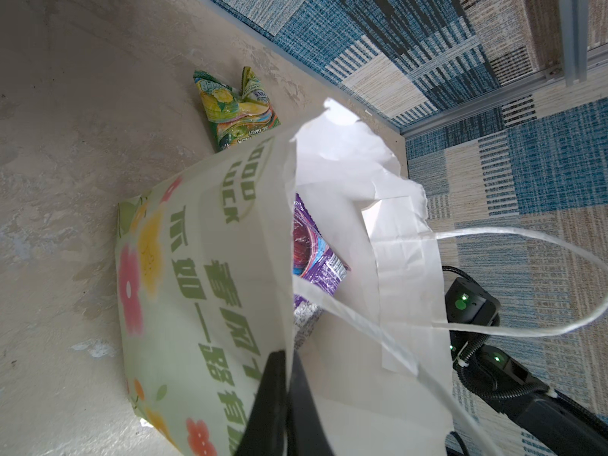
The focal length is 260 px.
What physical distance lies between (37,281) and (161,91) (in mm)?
244

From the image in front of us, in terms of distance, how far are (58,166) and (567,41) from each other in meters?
0.814

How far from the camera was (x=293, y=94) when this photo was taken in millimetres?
496

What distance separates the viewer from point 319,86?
56.1cm

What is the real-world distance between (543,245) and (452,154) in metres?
0.312

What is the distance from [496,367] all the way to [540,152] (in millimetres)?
529

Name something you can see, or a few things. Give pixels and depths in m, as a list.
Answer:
- green-yellow snack (237, 106): 0.345 m

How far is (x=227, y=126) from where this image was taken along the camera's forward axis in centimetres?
34.8

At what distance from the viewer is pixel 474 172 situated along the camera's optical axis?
759mm

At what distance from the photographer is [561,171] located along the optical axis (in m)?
0.640

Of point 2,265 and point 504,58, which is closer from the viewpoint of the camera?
point 2,265

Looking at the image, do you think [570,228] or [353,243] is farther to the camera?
[570,228]

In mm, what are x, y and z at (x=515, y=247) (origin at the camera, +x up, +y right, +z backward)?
(-44, 528, -690)

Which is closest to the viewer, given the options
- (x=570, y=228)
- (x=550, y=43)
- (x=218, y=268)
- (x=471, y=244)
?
(x=218, y=268)

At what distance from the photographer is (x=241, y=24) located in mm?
432

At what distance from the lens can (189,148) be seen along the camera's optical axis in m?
0.335

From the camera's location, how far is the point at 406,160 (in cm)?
87.9

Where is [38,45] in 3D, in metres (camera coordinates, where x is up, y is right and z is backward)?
(0.175, -0.271, -0.232)
